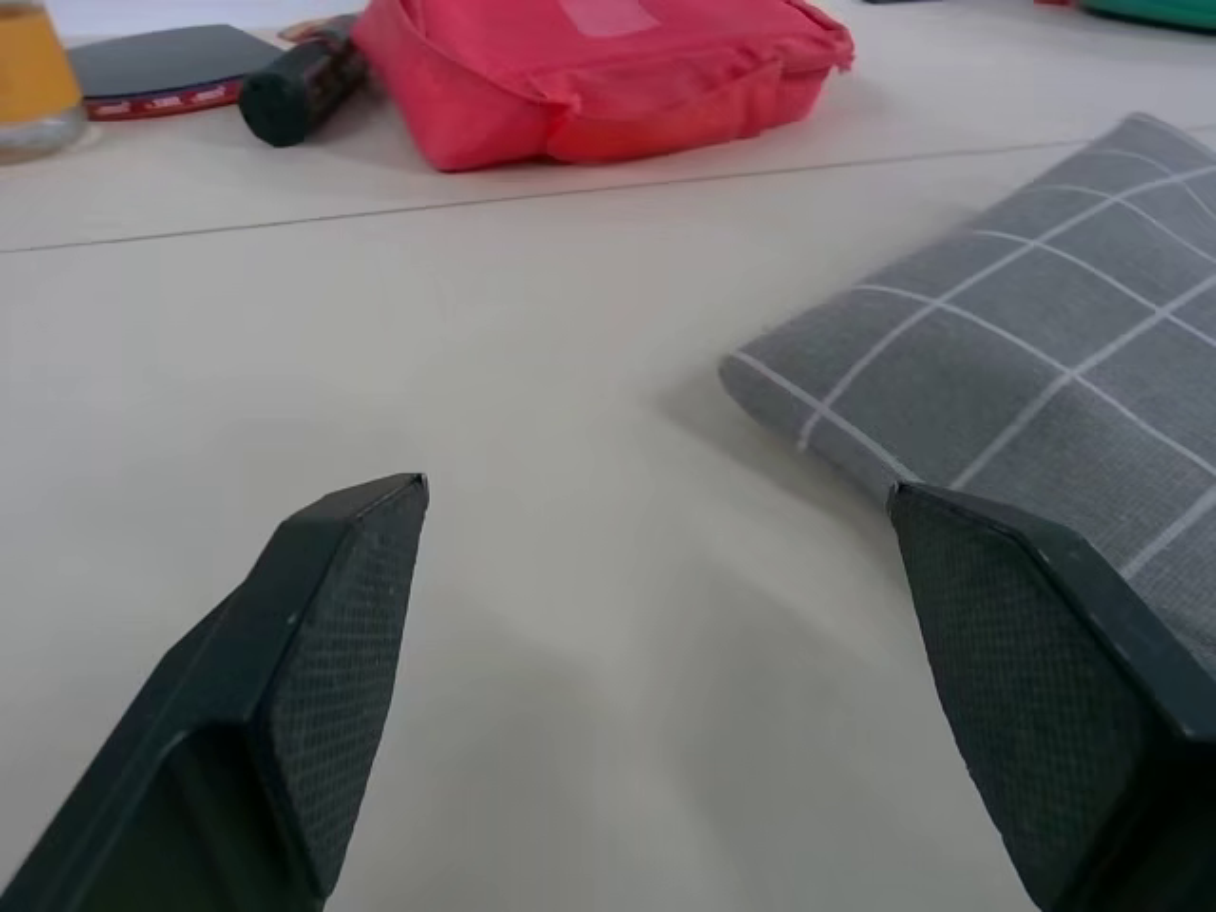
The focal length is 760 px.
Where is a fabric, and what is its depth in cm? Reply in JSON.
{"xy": [567, 80], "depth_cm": 29.8}
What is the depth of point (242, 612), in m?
0.063
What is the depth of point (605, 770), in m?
0.121
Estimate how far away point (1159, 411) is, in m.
0.154
